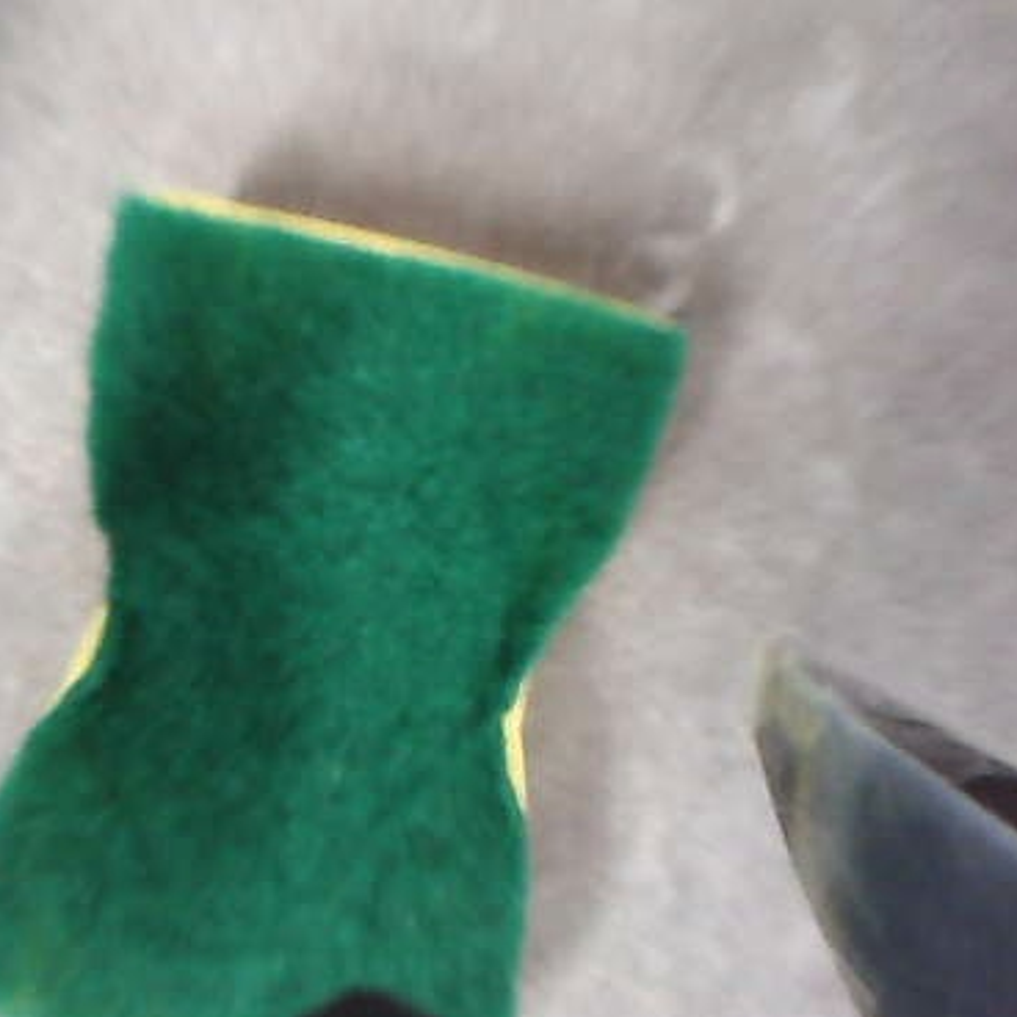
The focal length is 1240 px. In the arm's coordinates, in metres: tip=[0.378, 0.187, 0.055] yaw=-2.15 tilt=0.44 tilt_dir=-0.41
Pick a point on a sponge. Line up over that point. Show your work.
Sponge: pixel (374, 446)
Going straight down, the gripper lands at: (344, 676)
Gap right in the picture ≈ 0.003 m
Gap up in the picture ≈ 0.025 m
Picture right, in the arm's axes = (cos(yaw), sin(yaw)) = (cos(-2.15), sin(-2.15)) = (-0.547, -0.837)
Picture up, in the arm's axes = (-sin(yaw), cos(yaw)) = (0.837, -0.547)
Move = gap right × picture right + gap up × picture up = 0.003 × (-0.547, -0.837) + 0.025 × (0.837, -0.547) = (0.019, -0.016) m
Goal = tip + move = (0.378, 0.187) + (0.019, -0.016) = (0.397, 0.171) m
Length of the move = √(0.019² + (-0.016)²) = 0.025 m
Lined up to begin with (within 0.02 m)? 0.025 ≥ 0.02, so no
